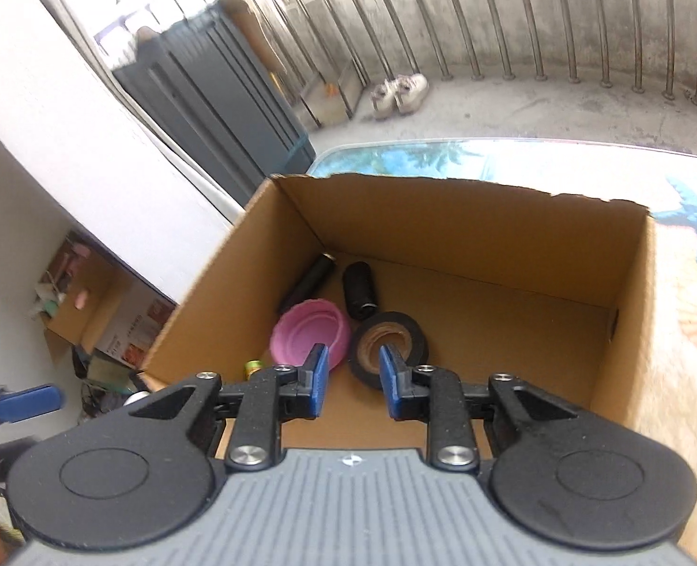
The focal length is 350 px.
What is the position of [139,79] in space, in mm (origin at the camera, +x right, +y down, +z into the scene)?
(-609, -580, 760)

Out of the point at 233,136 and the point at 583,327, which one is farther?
the point at 233,136

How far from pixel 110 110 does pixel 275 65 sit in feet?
2.113

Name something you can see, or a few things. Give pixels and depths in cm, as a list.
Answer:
- pink lid (310, 334): 33.4 cm
- black tape roll (418, 346): 27.9 cm
- table (442, 157): 41.6 cm

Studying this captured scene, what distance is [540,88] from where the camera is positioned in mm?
1119

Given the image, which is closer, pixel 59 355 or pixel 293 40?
pixel 59 355

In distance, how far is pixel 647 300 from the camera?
125 mm

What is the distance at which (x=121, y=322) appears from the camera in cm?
101.2

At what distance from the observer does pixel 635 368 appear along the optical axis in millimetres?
117

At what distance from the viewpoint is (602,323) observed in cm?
22.6

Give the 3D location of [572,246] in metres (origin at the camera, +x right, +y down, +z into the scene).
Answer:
(0.152, -0.024, 0.204)

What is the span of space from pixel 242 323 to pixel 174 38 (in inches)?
39.08

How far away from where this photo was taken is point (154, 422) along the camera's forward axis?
6.5 cm

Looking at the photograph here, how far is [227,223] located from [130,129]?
44.7 cm

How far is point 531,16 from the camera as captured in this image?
933 millimetres

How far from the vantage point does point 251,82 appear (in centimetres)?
105.4

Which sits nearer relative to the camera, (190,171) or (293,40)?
(190,171)

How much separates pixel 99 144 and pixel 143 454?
0.944 metres
